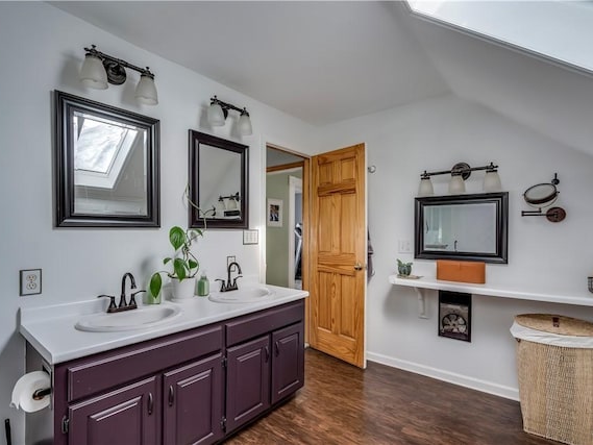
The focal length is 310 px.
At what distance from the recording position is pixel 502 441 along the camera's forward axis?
1.91 meters

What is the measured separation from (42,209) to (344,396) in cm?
235

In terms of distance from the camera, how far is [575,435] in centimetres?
185

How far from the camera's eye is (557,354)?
1.88 meters

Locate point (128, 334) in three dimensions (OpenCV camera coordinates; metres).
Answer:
(-0.77, 0.51, 1.44)

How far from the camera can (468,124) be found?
103 inches

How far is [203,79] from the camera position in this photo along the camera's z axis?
7.92ft

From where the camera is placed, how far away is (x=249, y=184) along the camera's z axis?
2753 millimetres

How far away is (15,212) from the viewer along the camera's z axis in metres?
1.56

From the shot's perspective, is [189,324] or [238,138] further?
[238,138]

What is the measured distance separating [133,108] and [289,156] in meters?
2.33

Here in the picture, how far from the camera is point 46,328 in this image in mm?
1514

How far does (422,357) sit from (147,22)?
3295 millimetres

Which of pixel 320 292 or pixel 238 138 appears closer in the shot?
pixel 238 138

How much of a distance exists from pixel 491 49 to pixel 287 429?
94.9 inches

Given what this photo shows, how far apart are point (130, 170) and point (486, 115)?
273cm

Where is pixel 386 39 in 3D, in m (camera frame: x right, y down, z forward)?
(0.56, -1.14, 1.90)

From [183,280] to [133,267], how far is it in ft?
1.04

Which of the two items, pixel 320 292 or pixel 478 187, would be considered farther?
pixel 320 292

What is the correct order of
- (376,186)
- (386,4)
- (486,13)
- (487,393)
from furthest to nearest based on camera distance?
(376,186)
(487,393)
(386,4)
(486,13)

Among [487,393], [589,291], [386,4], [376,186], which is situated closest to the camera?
[386,4]

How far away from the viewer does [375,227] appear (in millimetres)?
3132

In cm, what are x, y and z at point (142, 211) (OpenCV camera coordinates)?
(-100, -7, 203)
